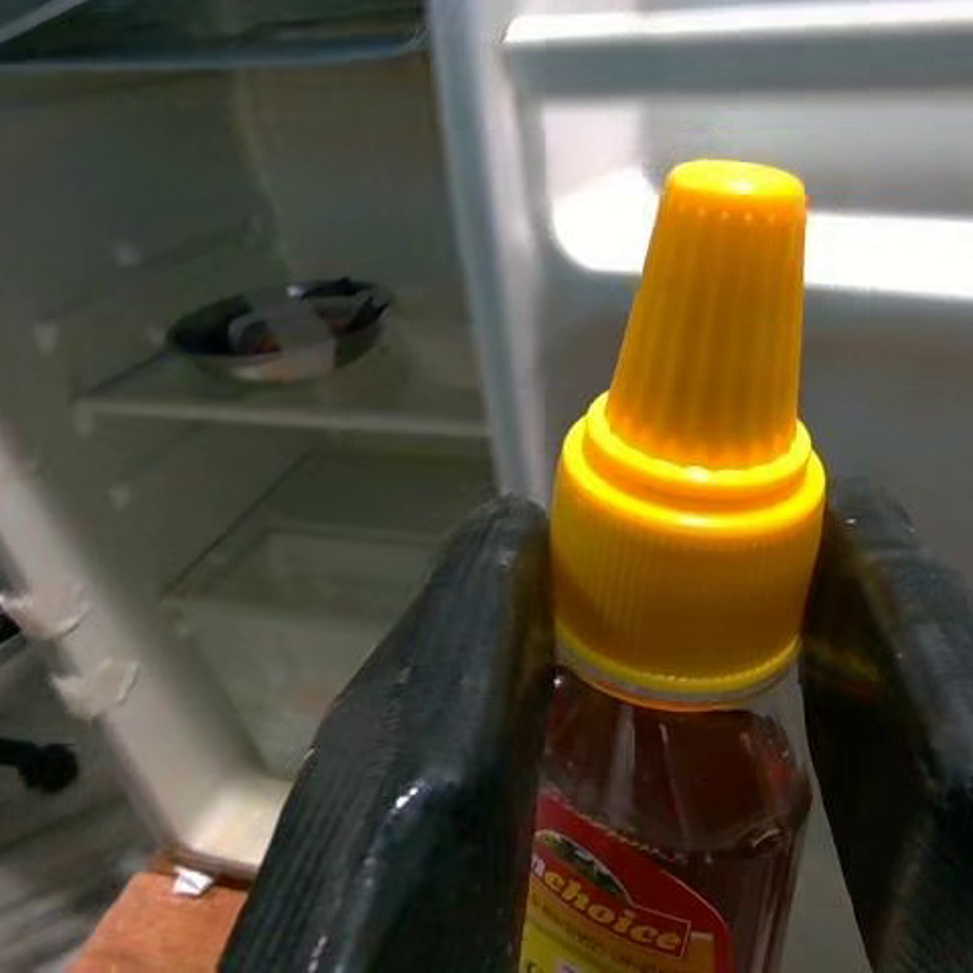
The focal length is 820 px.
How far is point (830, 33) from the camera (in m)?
0.145
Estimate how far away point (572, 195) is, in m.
0.187
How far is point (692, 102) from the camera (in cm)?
17.2
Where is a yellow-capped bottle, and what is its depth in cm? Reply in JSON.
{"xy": [688, 497], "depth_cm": 7.2}
